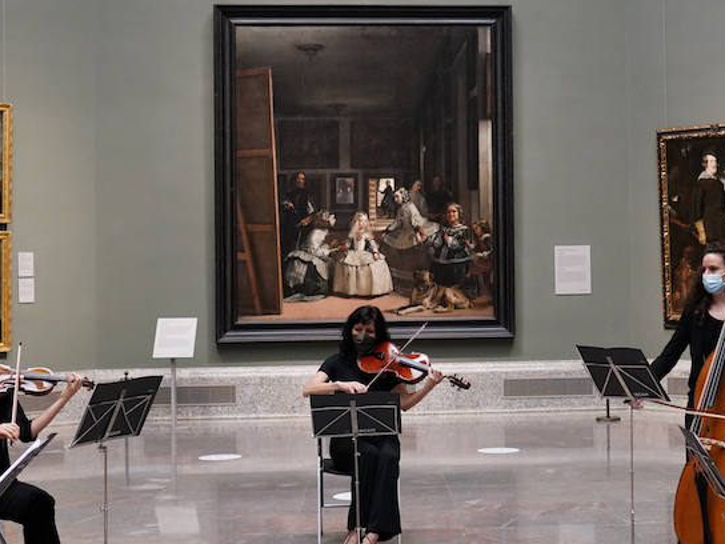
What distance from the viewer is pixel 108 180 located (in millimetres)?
14166

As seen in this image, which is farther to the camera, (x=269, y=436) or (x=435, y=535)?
(x=269, y=436)

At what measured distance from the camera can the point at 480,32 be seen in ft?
47.6

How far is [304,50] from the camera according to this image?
14256mm

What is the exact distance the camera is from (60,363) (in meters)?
13.7

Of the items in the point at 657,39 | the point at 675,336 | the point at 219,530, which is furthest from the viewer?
the point at 657,39

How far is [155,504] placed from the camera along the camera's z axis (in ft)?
29.8

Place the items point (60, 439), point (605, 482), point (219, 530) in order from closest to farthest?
1. point (219, 530)
2. point (605, 482)
3. point (60, 439)

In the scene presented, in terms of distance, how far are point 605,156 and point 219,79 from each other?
4.85 m

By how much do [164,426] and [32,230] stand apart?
2.69m

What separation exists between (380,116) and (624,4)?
3454mm

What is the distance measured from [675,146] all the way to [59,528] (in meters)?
9.12

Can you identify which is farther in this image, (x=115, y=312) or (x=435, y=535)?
(x=115, y=312)

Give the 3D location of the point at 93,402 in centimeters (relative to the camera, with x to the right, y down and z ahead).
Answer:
(-132, 64, 586)

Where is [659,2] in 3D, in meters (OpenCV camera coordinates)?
(3.63, -3.31, 14.67)

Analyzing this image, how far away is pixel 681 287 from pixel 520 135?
8.71 feet

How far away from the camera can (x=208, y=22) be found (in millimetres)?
14296

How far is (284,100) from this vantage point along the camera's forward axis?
14.2 metres

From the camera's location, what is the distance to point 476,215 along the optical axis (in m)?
14.3

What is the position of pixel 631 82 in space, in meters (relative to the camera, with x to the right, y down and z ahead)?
(3.33, -2.36, 14.89)

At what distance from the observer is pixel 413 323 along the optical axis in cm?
1433

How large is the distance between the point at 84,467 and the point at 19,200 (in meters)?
3.74

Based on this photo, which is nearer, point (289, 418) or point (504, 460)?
point (504, 460)
